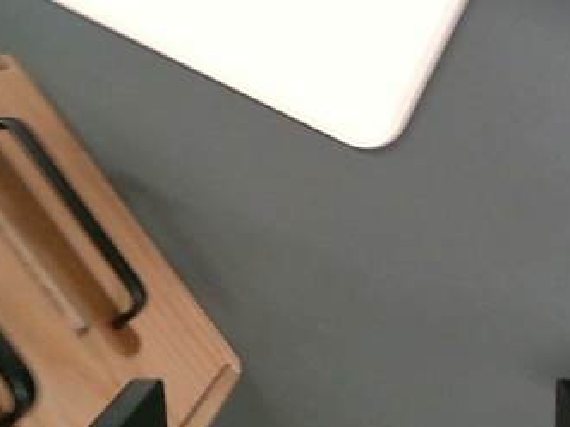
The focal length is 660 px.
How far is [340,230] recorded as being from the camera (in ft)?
1.919

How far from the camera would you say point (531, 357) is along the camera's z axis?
57.6 cm

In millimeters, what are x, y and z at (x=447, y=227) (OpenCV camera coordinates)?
(142, 12, 567)

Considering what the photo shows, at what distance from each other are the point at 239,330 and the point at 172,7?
28.9cm

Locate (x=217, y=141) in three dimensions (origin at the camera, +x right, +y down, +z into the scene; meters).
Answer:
(-0.057, -0.063, 0.589)

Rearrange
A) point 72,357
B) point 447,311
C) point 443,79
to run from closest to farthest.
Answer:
1. point 72,357
2. point 443,79
3. point 447,311

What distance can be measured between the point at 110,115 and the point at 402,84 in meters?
0.255

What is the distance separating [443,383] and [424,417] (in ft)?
0.123

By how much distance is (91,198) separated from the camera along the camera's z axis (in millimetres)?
573

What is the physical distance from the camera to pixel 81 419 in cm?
41.2

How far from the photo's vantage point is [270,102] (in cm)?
57.1

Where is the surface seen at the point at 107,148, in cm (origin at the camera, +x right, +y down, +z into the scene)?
(-15.3, -5.8, 60.9)

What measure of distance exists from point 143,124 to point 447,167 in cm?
26.7

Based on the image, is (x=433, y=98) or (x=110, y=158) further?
(x=110, y=158)

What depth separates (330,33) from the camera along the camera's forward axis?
552 millimetres

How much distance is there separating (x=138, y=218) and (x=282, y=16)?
220 mm

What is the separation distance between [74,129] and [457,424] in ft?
1.418

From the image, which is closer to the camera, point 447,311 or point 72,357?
point 72,357

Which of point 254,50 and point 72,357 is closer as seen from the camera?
point 72,357

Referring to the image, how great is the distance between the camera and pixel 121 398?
5.47 inches

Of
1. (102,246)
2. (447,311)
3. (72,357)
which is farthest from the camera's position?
(447,311)

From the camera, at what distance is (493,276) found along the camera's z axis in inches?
22.35

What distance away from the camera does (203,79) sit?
581mm
